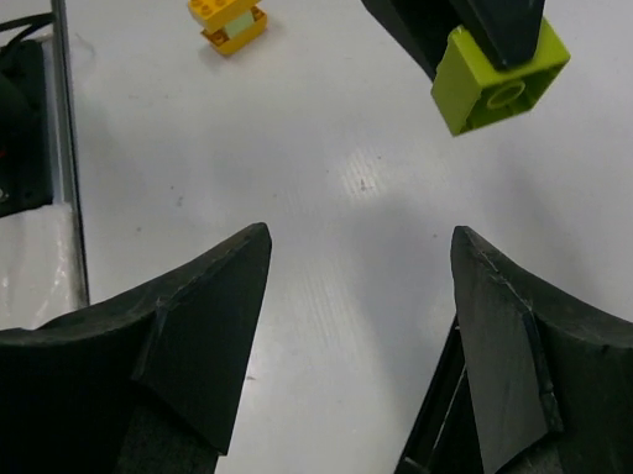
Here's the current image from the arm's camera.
**Which is closer to the gripper's jaws: the yellow-green lego @ x=474, y=94, or the yellow brick @ x=224, y=1? Reply in plain English.**
The fingertips lie closer to one of the yellow-green lego @ x=474, y=94 and the yellow brick @ x=224, y=1: the yellow-green lego.

